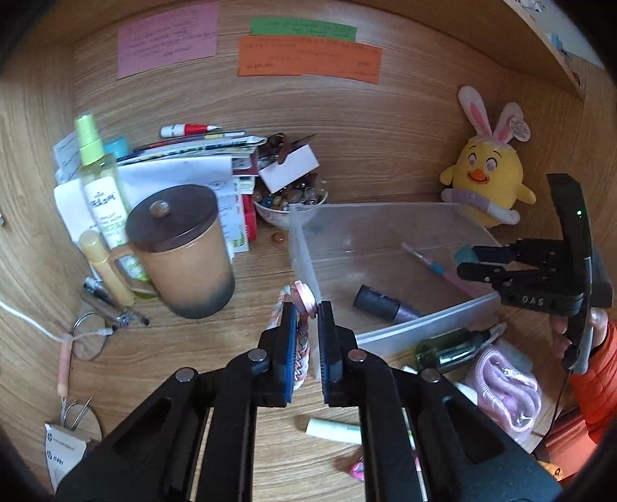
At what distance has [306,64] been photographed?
0.253 meters

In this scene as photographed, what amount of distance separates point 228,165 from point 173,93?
17.8 centimetres

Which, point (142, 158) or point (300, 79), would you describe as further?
point (300, 79)

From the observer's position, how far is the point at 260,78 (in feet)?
0.832

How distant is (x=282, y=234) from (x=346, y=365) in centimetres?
26.2

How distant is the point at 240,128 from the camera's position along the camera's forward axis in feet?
0.970

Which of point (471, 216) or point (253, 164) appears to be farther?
point (471, 216)

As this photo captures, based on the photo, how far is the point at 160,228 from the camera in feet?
0.519

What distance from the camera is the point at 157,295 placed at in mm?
218

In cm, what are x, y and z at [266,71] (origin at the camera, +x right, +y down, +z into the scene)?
(-5.6, -23.9, 24.9)

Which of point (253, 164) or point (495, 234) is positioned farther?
point (495, 234)

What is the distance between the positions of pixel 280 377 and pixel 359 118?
369mm

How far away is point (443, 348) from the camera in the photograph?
0.174 metres

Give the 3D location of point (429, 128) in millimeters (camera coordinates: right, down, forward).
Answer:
(225, -227, 359)

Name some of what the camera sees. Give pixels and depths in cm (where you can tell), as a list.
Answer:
- braided cord (302, 354)
- pink note (167, 39)
- mug (185, 251): 16.5 cm
- white box (289, 167): 28.2 cm
- spray bottle (98, 181)

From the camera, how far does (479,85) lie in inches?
11.71

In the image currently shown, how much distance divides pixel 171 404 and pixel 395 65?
1.432 feet

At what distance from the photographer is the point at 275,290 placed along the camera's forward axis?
264 millimetres
